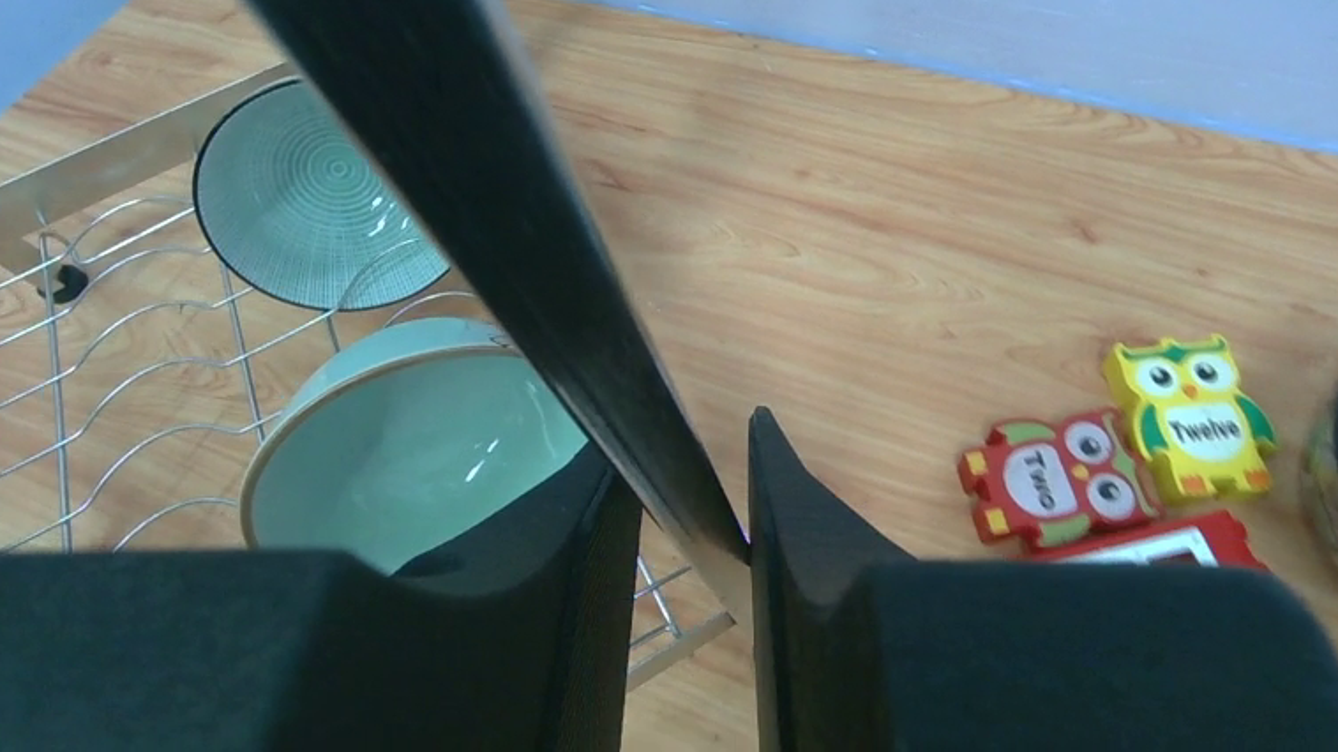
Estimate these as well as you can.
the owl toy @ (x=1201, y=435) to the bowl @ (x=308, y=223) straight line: 39.5 cm
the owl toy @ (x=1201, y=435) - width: 5.5 cm
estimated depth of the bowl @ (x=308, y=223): 34.1 cm
